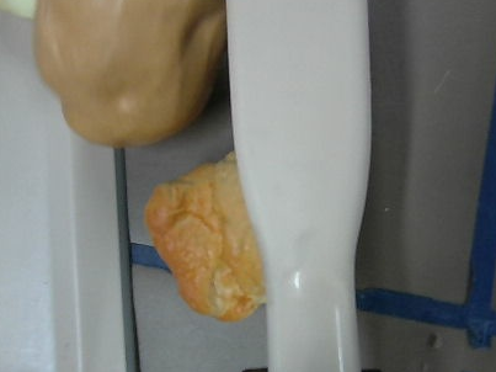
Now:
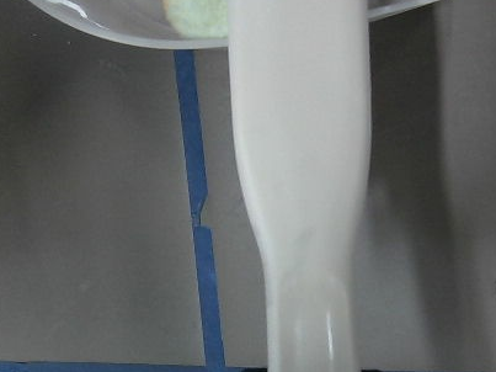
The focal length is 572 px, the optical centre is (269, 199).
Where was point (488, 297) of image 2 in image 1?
out of view
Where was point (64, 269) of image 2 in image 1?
out of view
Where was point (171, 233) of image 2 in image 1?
out of view
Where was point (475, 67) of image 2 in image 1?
out of view
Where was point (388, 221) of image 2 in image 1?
out of view
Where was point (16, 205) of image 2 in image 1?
out of view
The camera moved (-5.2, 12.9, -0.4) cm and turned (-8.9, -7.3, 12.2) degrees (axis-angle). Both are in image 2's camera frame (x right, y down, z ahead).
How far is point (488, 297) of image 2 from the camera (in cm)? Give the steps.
In image 1: out of view, so can't triangulate
Depth by eye ≈ 25.9 cm
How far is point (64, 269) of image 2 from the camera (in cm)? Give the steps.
In image 1: out of view, so can't triangulate
Depth by eye ≈ 31.1 cm
